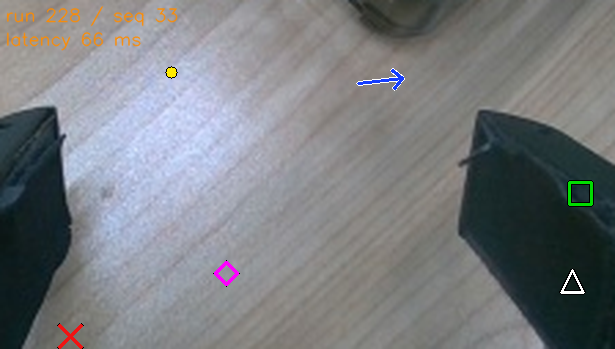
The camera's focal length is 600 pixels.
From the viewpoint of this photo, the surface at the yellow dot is 0.12m away.
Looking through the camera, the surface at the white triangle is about 0.07m away.
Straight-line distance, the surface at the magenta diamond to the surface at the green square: 0.07m.
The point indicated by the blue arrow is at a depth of 0.14m.
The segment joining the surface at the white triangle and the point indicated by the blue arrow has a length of 0.07m.
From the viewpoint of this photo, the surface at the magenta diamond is 0.11m away.
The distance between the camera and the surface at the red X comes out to 0.10m.
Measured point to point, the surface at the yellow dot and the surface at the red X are 0.06m apart.
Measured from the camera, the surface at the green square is 0.07m away.
